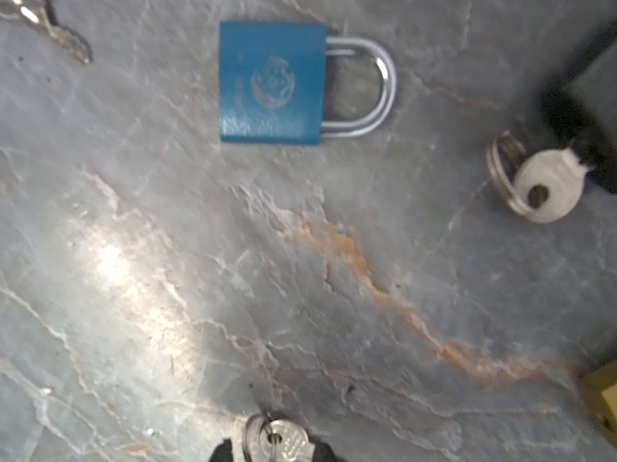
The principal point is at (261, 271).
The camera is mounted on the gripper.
### Estimate the offset from the camera to the blue padlock in inches, expressed along x right, y down, z forward.
(0.0, -1.8, 3.1)

